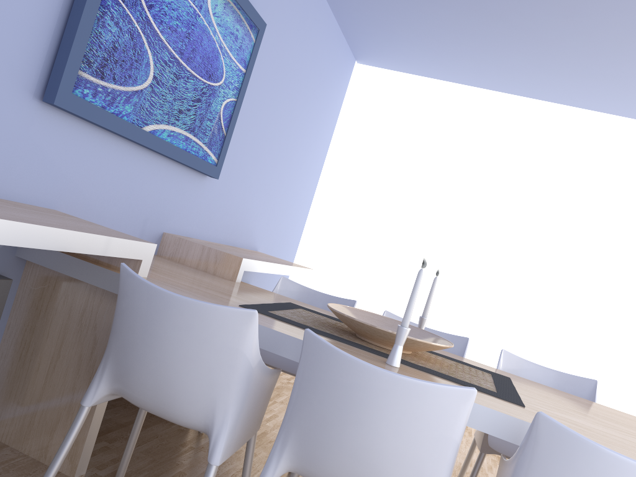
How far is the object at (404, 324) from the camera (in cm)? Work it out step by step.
Endpoints: (426, 261), (391, 366)
True size ≈ 34.1 cm
Size in pixels = √((426 - 391)² + (366 - 261)²) = 111 px
Focal length ≈ 550 px
Distance from the camera = focal length × true size / size in pixels = 550 × 34.1 / 111 = 169.0 cm
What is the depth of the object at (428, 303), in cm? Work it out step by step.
Endpoints: (438, 269), (422, 329)
True size ≈ 27.1 cm
Size in pixels = √((438 - 422)² + (329 - 269)²) = 62 px
Distance from the camera = focal length × true size / size in pixels = 550 × 27.1 / 62 = 240.4 cm
